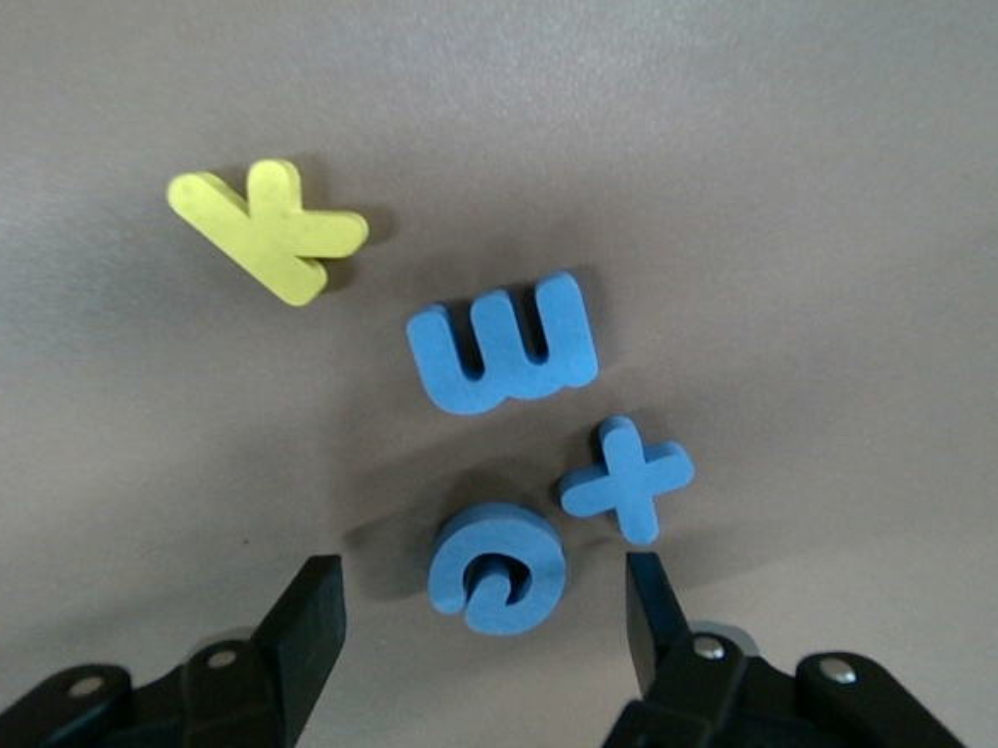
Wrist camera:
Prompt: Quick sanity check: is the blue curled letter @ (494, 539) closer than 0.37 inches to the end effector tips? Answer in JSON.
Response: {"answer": false}

